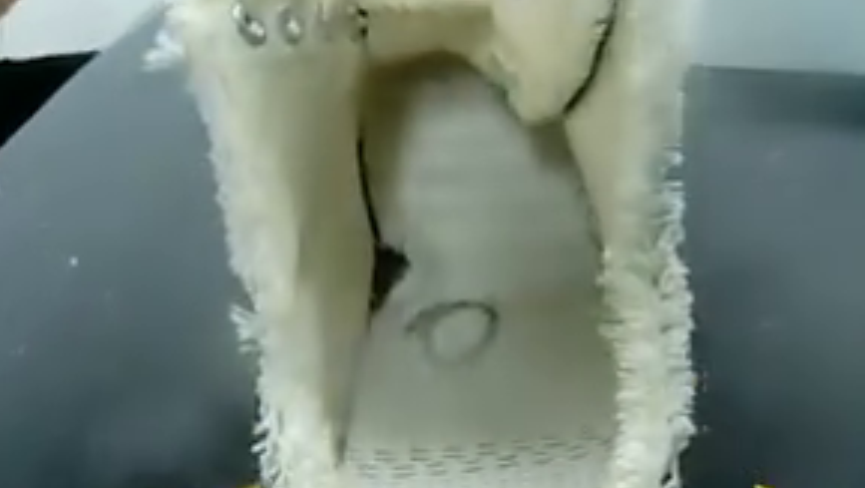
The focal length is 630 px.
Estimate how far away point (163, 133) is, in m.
0.262
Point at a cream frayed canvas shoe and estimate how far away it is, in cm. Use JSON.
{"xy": [474, 34], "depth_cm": 18.3}
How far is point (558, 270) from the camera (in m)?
0.176
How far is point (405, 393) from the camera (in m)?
0.143
